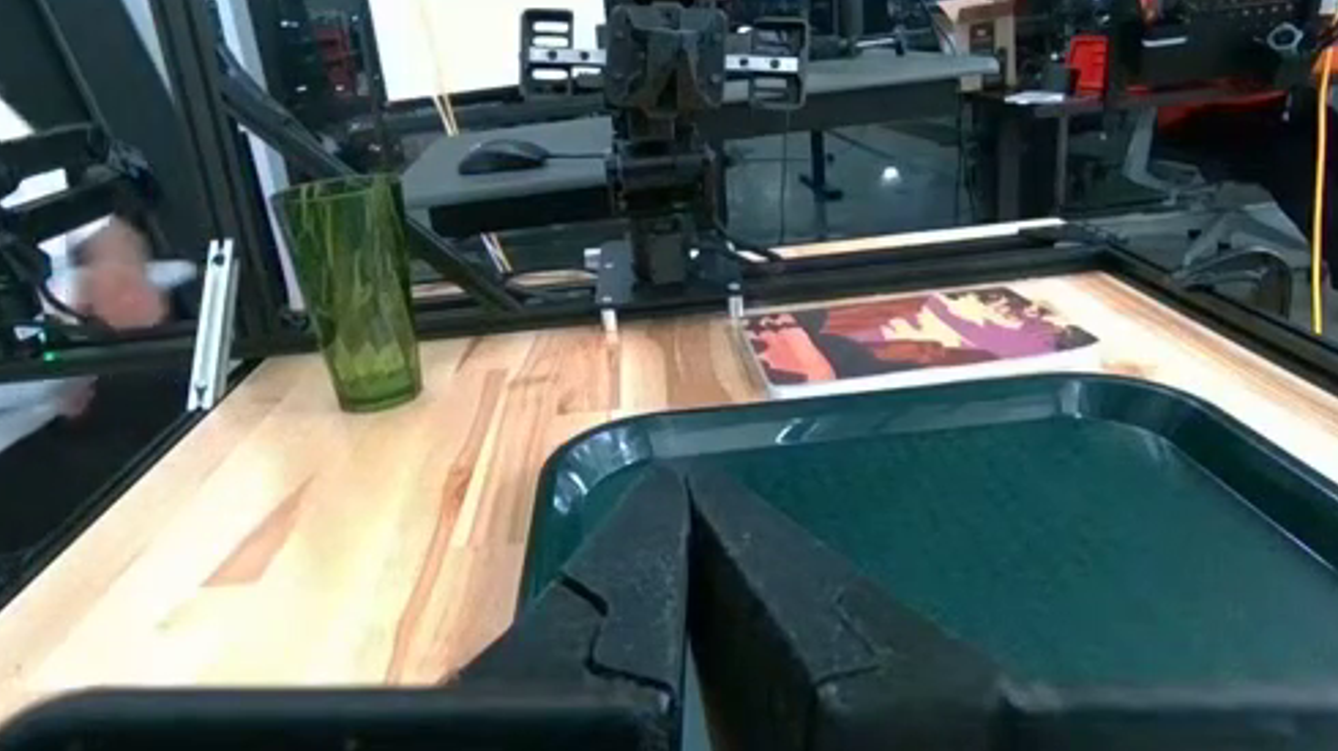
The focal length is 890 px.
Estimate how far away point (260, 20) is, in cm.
318.4
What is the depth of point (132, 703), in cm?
3.5
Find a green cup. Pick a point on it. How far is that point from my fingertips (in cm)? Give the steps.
Where the fingertips would meet: pixel (692, 501), depth ≈ 10.9 cm
Green cup: pixel (337, 214), depth ≈ 58.6 cm
Forward = object depth - fingertip depth = 58.6 - 10.9 = 47.7 cm
Right of the fingertips ≈ -18.9 cm
Down from the fingertips ≈ -10.8 cm
Distance = sqrt(forward^2 + right^2 + down^2) = sqrt(47.7^2 + (-18.9)^2 + (-10.8)^2) = 52.4 cm
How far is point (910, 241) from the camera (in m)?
0.833
